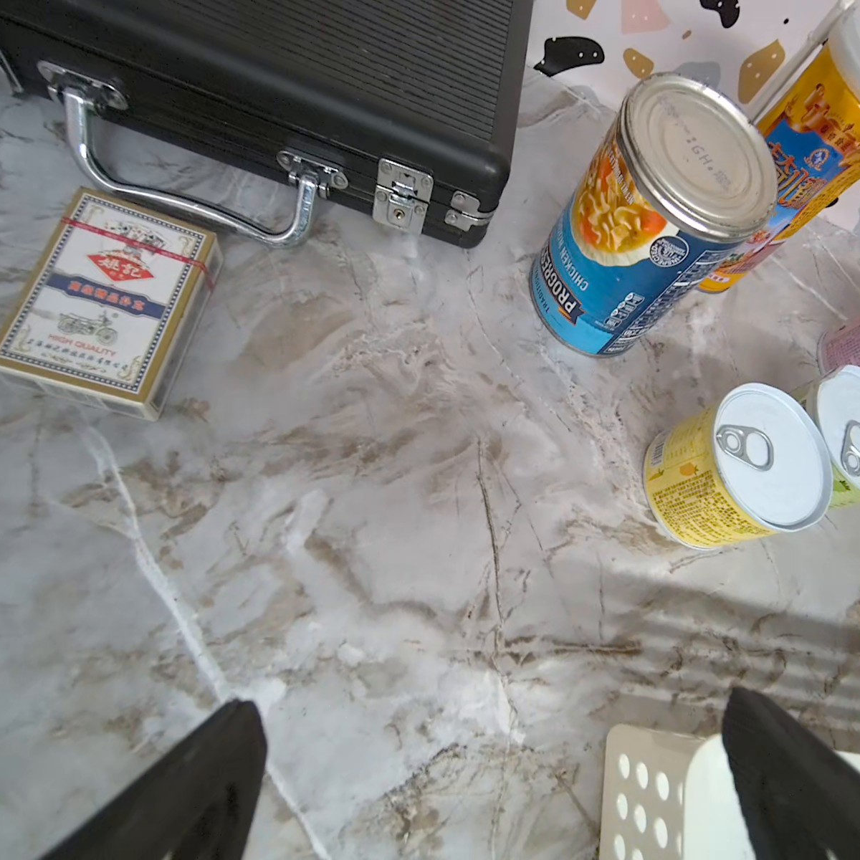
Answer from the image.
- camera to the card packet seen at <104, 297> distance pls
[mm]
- ~211mm
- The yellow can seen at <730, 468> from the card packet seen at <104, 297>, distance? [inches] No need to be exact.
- ~12in
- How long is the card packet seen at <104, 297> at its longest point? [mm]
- ~90mm
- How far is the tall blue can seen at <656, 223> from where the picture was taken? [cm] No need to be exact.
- ~22cm
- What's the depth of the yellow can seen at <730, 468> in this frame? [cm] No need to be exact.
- ~24cm
